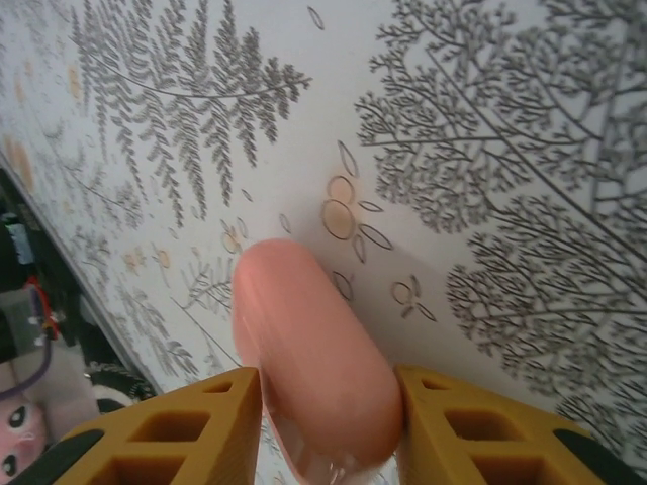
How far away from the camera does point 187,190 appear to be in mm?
151

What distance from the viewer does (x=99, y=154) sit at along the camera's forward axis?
202 millimetres

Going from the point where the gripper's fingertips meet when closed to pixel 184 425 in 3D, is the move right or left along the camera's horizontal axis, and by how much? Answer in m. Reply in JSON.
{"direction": "left", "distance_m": 0.026}

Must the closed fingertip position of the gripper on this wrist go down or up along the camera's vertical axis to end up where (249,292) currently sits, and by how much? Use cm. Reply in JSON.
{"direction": "up", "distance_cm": 2.2}

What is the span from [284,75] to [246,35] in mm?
19

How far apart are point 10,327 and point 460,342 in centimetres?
75.6

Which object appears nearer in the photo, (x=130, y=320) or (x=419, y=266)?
(x=419, y=266)

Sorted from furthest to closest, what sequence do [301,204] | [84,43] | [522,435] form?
1. [84,43]
2. [301,204]
3. [522,435]

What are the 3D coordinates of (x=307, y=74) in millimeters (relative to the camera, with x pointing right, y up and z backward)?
(-4, 41, -97)

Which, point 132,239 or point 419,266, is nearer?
point 419,266

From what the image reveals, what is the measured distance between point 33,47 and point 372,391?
278 millimetres

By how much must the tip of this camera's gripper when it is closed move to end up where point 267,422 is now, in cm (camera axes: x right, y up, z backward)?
(-2.2, -3.5, -5.7)

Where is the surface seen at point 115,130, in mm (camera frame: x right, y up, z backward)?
(-96, 51, -182)

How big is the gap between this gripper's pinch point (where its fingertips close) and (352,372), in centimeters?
1.6

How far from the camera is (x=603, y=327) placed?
67 mm

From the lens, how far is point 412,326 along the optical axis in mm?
94

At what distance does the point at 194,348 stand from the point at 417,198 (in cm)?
13.6

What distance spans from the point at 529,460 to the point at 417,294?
39 millimetres

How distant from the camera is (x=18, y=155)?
326 millimetres

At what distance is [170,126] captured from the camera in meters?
0.15

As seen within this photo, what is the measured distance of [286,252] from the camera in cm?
10.1

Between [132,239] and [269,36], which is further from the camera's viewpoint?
[132,239]

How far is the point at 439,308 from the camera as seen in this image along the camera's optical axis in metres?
0.09

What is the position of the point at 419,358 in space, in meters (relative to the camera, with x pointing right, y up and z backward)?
(0.023, -0.028, -0.095)

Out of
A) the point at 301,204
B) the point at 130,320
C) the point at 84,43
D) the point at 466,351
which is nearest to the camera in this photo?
the point at 466,351

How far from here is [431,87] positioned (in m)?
0.08
